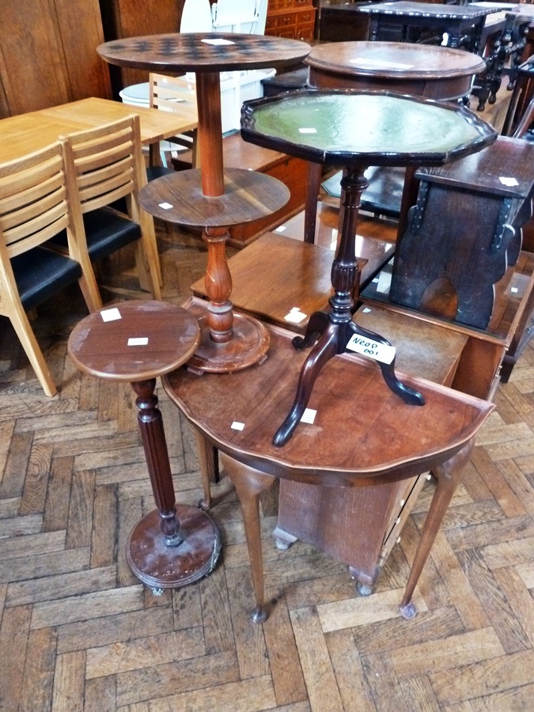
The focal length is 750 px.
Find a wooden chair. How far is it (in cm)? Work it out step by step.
Position in the image: (107, 196)
Opposite edges: (95, 128), (155, 297)
Span in pixels = sqrt((155 - 95)^2 + (297 - 128)^2) = 179 px
Actual span: about 64.0 cm
Distance from the camera = focal length * actual span / span in pixels = 750 * 64.0 / 179 = 268.2 cm
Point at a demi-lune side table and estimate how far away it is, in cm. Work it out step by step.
Position in the image: (328, 438)
Opposite edges: (167, 393), (466, 460)
Span in pixels = sqrt((466 - 167)^2 + (460 - 393)^2) = 306 px
Actual span: about 64.6 cm
Distance from the camera = focal length * actual span / span in pixels = 750 * 64.6 / 306 = 158.3 cm
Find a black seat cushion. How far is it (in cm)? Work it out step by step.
Position in the image: (104, 232)
Opposite edges: (51, 241), (139, 227)
Span in pixels = sqrt((139 - 51)^2 + (241 - 227)^2) = 89 px
Actual span: about 33.3 cm
Distance from the camera = focal length * actual span / span in pixels = 750 * 33.3 / 89 = 280.6 cm
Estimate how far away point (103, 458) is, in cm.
229.2
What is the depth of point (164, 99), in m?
3.338
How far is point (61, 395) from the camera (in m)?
2.546
